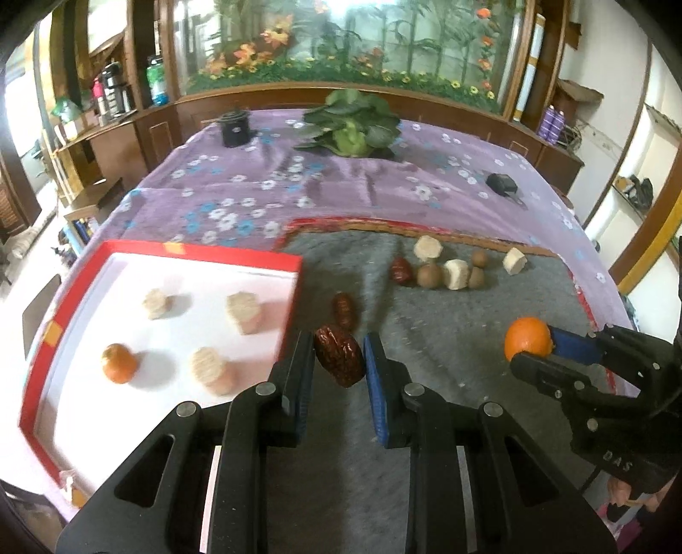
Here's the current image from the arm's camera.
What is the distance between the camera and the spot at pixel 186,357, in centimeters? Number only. 17.2
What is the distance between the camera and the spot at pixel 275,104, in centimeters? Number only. 103.4
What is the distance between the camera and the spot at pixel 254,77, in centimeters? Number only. 95.2
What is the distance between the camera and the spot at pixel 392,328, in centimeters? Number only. 20.7
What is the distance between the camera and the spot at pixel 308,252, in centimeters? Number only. 24.9
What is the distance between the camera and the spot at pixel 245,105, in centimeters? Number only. 102.1
